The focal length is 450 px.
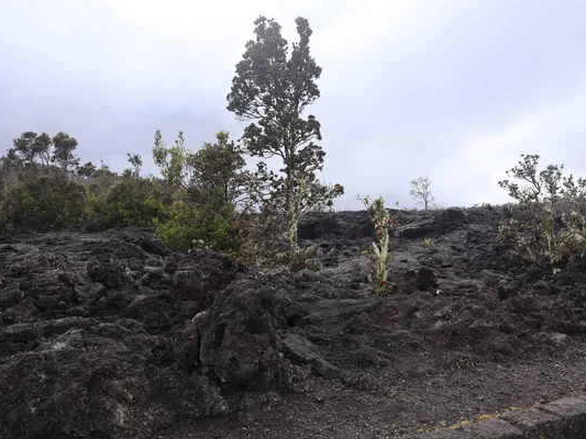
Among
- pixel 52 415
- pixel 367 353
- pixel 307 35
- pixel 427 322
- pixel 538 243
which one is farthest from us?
pixel 307 35

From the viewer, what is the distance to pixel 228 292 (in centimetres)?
537

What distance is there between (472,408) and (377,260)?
517 centimetres

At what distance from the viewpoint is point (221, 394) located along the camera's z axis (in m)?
4.45

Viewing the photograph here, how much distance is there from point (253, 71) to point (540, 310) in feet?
56.7

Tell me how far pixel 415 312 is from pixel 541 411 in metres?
3.14

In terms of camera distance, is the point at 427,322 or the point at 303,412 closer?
the point at 303,412

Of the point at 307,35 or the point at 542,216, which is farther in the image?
the point at 307,35

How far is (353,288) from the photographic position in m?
9.93

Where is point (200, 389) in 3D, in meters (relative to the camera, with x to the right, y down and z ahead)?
(-0.91, 1.67, 4.41)

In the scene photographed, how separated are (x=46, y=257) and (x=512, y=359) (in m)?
7.93

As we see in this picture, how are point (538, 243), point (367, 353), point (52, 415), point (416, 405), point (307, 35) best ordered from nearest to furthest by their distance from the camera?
point (52, 415) → point (416, 405) → point (367, 353) → point (538, 243) → point (307, 35)

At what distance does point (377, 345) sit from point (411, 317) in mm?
1279

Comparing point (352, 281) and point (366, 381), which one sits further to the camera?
point (352, 281)

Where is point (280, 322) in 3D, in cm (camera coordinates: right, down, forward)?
(-18, 153, 663)

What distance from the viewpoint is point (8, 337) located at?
5.23m

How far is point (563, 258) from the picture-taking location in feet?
35.8

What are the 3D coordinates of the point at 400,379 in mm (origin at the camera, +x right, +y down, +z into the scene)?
(1281, 1900, 5256)

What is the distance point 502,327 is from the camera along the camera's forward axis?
669 cm

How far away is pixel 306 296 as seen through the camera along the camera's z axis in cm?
843

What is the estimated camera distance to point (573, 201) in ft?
51.0

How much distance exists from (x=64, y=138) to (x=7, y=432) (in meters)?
39.9

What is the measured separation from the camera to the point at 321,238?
19.4m
